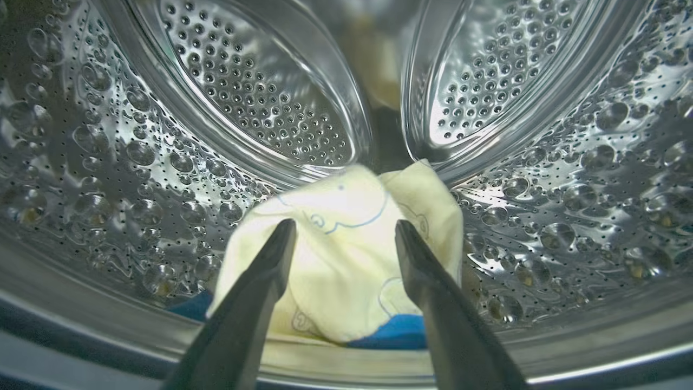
1. The surface at column 502, row 371 closer than the surface at column 122, row 355? Reply YES or NO.
YES
2. Measured from the camera, is the surface at column 458, row 309 farther than the surface at column 89, row 327? Reply YES or NO.
NO
3. What's the depth of the surface at column 103, row 373 in this frame?
0.103 m
4. The surface at column 165, row 327 is how far from the camera?
0.132 m
5. Guess how far the surface at column 451, row 304 is from the lens.
0.068 m
6. Distance between the surface at column 165, row 327 and the surface at column 122, row 355 please
0.022 m
